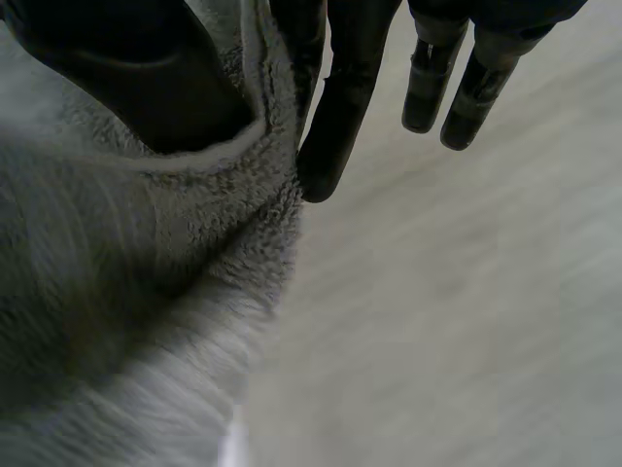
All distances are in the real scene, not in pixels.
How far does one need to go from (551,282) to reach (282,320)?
1.273 ft

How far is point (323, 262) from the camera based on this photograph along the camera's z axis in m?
0.618

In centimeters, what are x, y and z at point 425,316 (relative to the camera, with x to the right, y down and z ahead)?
(16.6, 12.2, 54.2)

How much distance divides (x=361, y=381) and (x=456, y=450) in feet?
0.480

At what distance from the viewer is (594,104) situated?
524mm

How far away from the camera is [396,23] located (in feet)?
2.192

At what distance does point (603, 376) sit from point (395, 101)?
476 mm

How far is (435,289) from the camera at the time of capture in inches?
21.45

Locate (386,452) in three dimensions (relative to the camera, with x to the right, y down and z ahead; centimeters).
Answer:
(10.7, 30.3, 51.8)

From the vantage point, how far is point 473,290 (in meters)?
0.526

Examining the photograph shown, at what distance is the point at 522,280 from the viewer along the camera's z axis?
50.8 cm

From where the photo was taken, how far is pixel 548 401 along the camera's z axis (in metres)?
0.467

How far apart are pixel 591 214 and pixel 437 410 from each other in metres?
0.327

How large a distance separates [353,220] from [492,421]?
333 millimetres

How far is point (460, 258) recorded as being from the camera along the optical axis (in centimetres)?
54.3

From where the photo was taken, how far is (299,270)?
0.630 m

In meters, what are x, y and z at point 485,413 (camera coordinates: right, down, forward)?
(0.228, 0.234, 0.487)

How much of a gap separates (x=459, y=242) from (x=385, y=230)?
4.27 inches
